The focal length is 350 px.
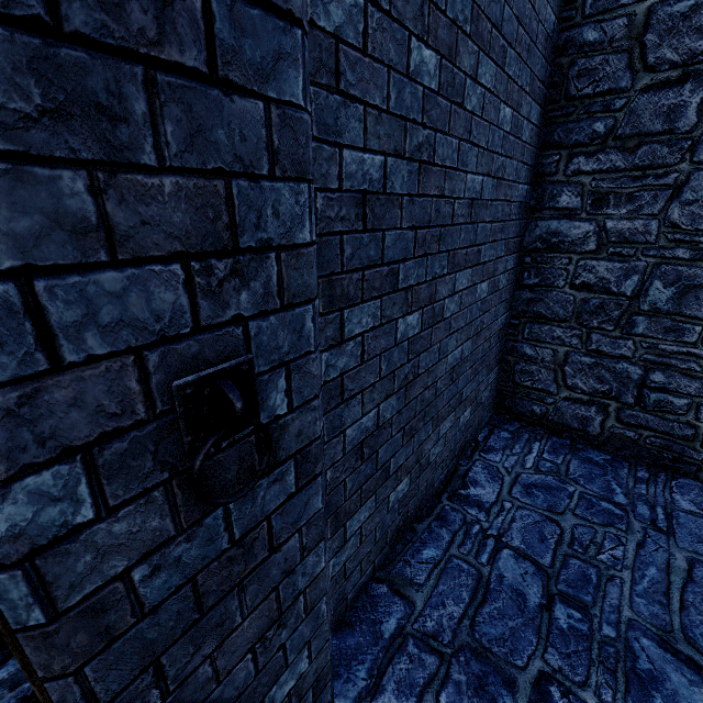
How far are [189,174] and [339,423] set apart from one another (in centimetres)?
154

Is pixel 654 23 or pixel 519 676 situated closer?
pixel 519 676

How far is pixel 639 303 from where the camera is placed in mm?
3932

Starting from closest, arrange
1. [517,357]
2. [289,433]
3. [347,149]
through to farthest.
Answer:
1. [289,433]
2. [347,149]
3. [517,357]

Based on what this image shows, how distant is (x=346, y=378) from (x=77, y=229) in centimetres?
149

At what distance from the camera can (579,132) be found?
3.82 meters

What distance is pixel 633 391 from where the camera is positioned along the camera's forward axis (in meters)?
4.21

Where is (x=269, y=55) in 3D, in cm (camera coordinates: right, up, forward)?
(-21, 75, 89)

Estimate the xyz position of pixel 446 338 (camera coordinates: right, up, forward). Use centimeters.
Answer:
(84, 11, 311)

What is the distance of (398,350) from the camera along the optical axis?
2439 millimetres

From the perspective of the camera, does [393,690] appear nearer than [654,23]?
Yes

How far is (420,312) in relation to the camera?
8.45 ft

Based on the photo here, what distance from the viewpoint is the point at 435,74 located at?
204cm

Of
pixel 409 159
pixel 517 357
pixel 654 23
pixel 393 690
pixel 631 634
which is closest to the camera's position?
pixel 409 159

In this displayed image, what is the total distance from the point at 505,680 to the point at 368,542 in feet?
3.97

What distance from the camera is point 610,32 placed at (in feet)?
11.3

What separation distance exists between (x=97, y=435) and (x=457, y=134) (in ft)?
8.77

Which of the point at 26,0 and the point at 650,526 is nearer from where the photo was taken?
the point at 26,0

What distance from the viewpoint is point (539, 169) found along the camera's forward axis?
4.13 meters

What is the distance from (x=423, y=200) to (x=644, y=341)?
3.47 m

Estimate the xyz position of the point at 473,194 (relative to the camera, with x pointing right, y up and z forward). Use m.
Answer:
(1.00, 1.28, 2.87)

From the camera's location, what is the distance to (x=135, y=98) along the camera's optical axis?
2.27 ft

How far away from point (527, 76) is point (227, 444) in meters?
4.07
